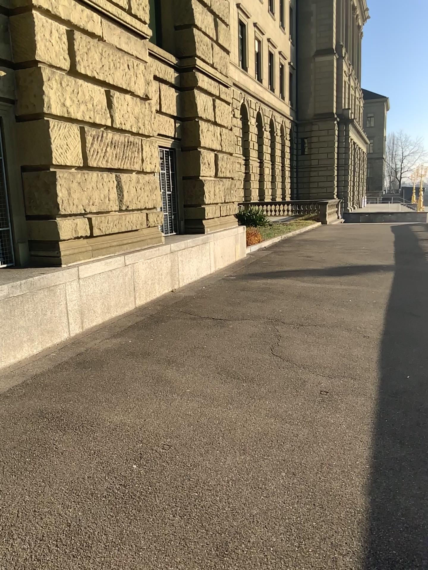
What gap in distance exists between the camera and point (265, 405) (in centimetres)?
335

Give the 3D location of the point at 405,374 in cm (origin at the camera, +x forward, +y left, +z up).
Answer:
(376, -153, -76)

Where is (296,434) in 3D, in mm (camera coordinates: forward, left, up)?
(2953, -521, -973)

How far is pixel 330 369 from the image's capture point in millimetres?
4004

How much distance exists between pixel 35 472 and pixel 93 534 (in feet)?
2.10

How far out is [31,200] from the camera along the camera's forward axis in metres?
4.91

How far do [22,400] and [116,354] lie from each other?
1.11 metres

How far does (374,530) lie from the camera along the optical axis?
6.99ft

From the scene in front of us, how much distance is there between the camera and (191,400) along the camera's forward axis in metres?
3.42

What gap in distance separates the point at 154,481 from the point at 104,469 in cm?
29

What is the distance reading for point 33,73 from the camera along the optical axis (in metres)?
4.75

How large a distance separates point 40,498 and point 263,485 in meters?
1.12

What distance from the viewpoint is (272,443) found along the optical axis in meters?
2.85

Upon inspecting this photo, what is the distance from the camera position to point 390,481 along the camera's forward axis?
8.17 ft

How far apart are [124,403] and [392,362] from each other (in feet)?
7.55

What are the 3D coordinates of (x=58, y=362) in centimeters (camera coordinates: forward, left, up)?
(418, 137, -75)

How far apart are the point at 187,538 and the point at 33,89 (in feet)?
14.4

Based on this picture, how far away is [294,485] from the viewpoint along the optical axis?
8.02ft
